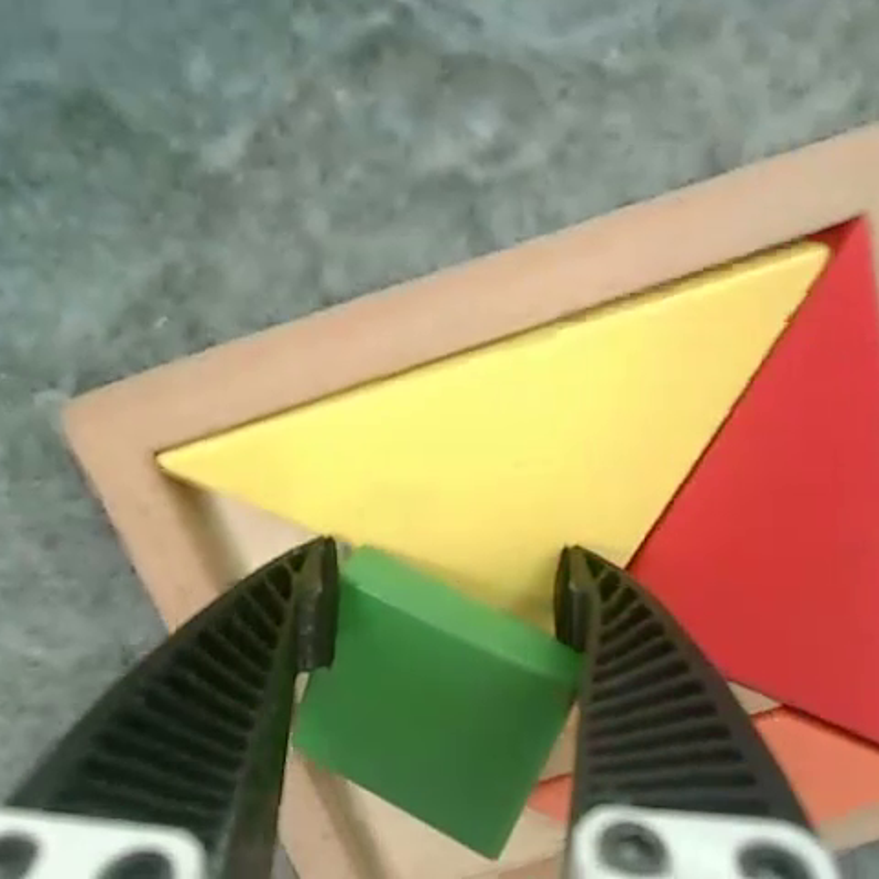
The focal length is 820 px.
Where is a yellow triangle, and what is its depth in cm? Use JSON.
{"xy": [520, 431], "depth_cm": 11.8}
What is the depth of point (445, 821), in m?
0.121
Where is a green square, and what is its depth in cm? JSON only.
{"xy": [440, 705], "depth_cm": 11.5}
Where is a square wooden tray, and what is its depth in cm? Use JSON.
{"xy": [520, 282], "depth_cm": 11.3}
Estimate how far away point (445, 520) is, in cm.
12.3
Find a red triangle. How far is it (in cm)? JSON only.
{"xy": [795, 531], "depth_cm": 12.5}
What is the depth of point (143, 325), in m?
0.116
